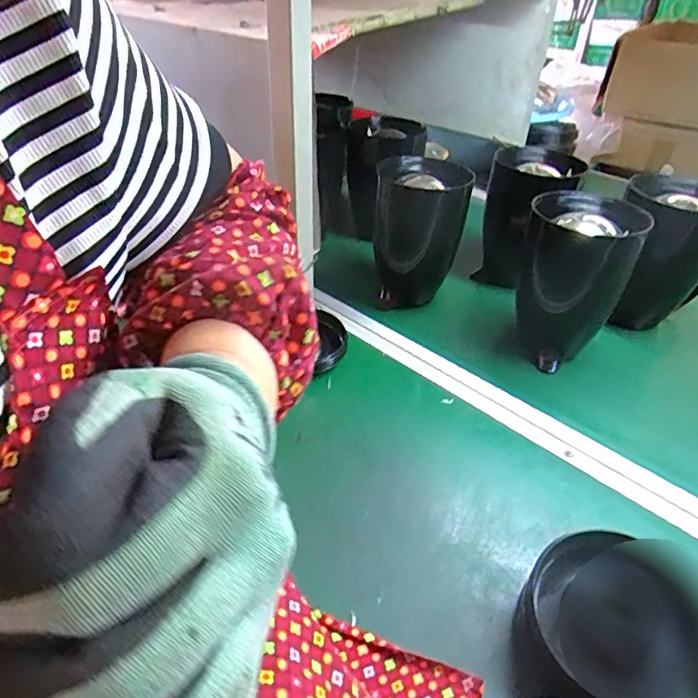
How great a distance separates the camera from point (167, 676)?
0.118 metres

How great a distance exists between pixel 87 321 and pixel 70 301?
0.058ft

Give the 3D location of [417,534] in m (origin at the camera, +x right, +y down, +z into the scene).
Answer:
(0.063, 0.169, 0.476)

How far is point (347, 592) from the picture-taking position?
1.386 ft

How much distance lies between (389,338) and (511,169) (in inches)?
11.88

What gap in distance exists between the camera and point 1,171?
0.198 meters

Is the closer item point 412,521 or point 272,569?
point 272,569

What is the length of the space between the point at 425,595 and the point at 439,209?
0.447 metres

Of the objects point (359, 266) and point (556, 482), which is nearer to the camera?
point (556, 482)

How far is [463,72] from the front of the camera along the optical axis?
1029 mm

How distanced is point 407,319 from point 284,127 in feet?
1.015

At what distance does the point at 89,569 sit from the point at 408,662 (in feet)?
1.112

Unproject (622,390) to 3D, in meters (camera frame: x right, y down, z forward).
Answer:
(0.354, 0.054, 0.674)

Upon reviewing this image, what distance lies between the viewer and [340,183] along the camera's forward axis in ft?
3.002

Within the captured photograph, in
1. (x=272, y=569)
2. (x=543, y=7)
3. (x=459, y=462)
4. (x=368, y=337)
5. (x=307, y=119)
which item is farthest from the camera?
(x=543, y=7)

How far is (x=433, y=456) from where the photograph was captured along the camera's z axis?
55.4 centimetres

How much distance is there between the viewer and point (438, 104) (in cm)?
110.8

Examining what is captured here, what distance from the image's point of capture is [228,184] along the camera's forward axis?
1.071 ft

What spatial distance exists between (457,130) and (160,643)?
1.127 m

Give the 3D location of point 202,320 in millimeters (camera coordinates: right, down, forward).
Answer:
(-69, -13, 248)

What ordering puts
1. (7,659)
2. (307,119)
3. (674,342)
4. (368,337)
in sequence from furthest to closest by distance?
(674,342) → (368,337) → (307,119) → (7,659)

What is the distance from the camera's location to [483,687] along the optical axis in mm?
366

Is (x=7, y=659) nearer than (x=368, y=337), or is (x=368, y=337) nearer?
(x=7, y=659)
